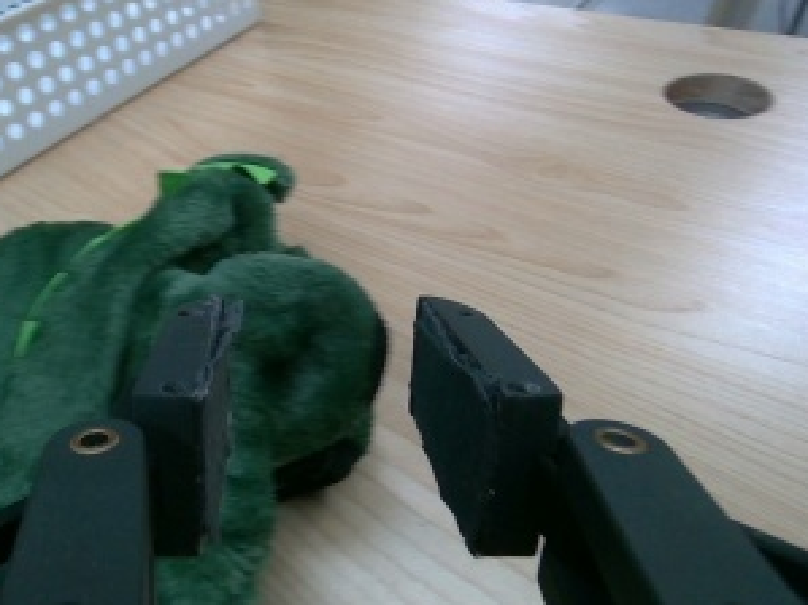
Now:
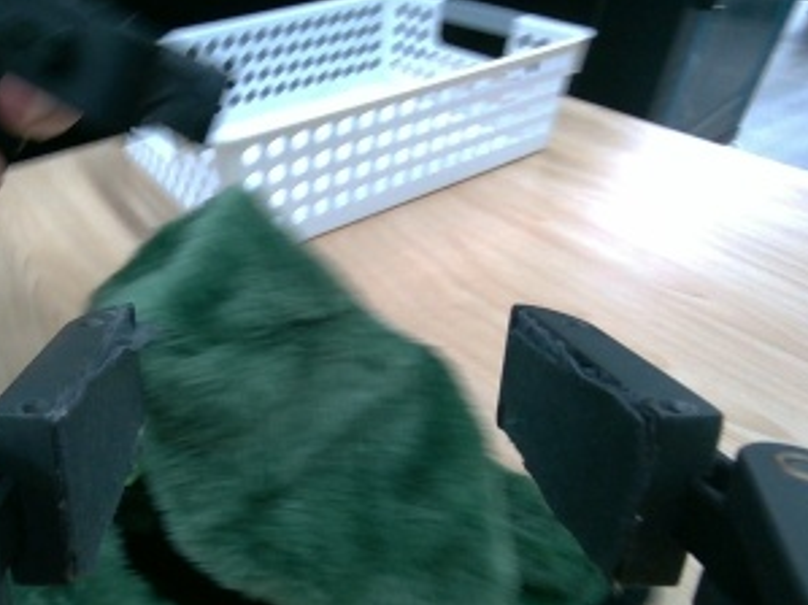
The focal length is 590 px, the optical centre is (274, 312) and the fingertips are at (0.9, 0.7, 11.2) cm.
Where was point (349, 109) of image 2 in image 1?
[20, 14]
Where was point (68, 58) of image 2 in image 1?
out of view
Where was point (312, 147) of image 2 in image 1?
out of view
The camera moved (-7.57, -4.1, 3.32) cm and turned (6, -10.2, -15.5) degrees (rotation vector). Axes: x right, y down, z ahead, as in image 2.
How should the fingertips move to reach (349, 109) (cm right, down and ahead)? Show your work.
Match in image 1: (20, 14)
Lens distortion: small
Corrected for the turn = (20, 14) rotated by (-6, 10.2, 15.5) degrees = (216, 61)
Parallax in x = 216 - 349 = -133 px
Pixels from centre = 216 - 274 = -58 px
Depth = (focal length * move right - pixels from centre * move ahead) / parallax = (590 * (-7.57) - (-58) * 3.32) / (-133) = (-4466.3 - (-192.56)) / (-133) = -4273.74 / (-133) = 32.1 cm
Right of the camera = (x - centre x) * depth / focal length = (349 - 274) * 32.1 / 590 = 4.1 cm
Down from the camera = (y - centre y) * depth / focal length = (109 - 312) * 32.1 / 590 = -11.0 cm
Offset = (right, down, depth) - fingertips = (4.1, -11.0, 32.1) - (0.9, 0.7, 11.2) = (3.2, -11.7, 20.9) cm
Is that point where the fingertips would close? no
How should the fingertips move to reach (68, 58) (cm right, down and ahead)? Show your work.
Match in image 1: out of view, so can't triangulate
Depth by eye: about 12.8 cm
Right of the camera = (x - centre x) * depth / focal length = (68 - 274) * 12.8 / 590 = -4.5 cm
Down from the camera = (y - centre y) * depth / focal length = (58 - 312) * 12.8 / 590 = -5.5 cm
Offset = (right, down, depth) - fingertips = (-4.5, -5.5, 12.8) - (0.9, 0.7, 11.2) = (-5.4, -6.2, 1.6) cm
Is that point where the fingertips would close? no
